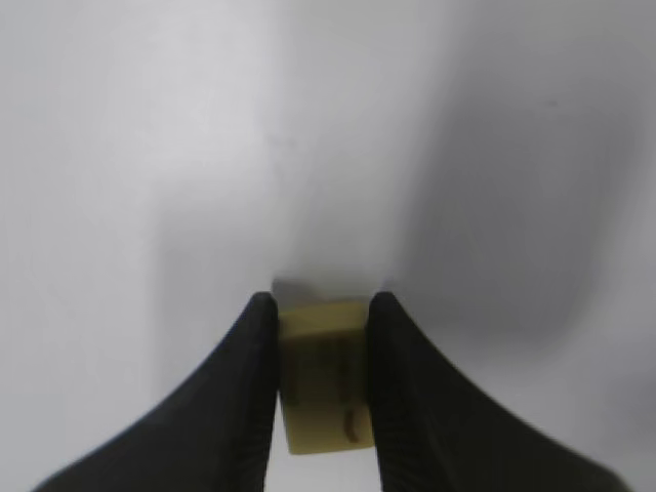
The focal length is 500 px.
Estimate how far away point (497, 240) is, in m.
0.12
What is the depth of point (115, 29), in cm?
10.1
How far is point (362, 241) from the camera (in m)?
0.12
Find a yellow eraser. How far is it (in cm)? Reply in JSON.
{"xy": [322, 335], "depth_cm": 10.5}
